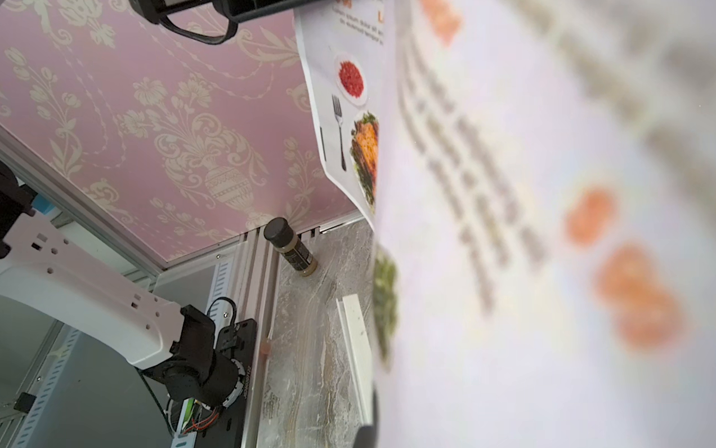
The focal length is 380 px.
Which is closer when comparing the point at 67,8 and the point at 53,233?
the point at 53,233

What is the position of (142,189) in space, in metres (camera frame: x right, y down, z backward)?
(-0.403, -0.061, -0.730)

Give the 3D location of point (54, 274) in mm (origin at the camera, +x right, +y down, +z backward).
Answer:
(-289, 45, -372)

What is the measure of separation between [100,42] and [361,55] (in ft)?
1.858

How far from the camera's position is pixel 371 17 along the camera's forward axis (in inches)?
5.43

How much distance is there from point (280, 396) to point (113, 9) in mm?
539

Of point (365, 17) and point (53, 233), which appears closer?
point (365, 17)

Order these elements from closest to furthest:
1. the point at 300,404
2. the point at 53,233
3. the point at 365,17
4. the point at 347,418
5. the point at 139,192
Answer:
1. the point at 365,17
2. the point at 53,233
3. the point at 347,418
4. the point at 300,404
5. the point at 139,192

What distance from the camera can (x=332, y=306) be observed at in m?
0.590

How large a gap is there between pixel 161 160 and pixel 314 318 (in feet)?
1.263

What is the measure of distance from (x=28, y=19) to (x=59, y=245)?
1.136 feet

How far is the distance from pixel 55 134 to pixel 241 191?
0.303 metres

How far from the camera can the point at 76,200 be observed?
724 mm

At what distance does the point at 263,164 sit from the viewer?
70.2 centimetres

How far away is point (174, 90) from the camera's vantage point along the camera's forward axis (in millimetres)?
604

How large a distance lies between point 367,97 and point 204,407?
0.529 m

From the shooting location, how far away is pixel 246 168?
706 millimetres

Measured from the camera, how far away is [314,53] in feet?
0.606

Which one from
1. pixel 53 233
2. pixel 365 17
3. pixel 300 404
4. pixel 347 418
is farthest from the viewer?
pixel 300 404

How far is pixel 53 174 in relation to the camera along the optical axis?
27.34 inches

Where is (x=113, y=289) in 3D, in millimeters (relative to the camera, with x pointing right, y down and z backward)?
(-267, 68, -427)

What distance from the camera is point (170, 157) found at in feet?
2.252

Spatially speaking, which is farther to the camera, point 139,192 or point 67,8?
point 139,192
